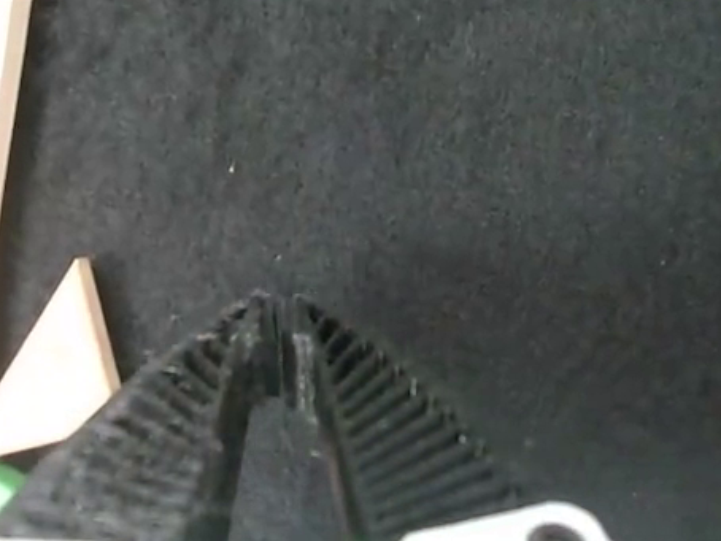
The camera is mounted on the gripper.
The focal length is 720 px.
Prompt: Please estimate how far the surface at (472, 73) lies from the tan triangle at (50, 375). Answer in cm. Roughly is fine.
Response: Looks like 12 centimetres.

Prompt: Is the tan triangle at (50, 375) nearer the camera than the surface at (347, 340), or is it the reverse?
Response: Looks like the surface at (347, 340).

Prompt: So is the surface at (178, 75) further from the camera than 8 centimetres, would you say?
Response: yes

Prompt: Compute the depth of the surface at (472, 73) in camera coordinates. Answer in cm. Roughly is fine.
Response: It's 16 centimetres away.

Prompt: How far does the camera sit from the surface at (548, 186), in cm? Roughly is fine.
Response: 17 centimetres or so.

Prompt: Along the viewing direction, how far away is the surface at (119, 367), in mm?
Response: 166 millimetres from the camera.

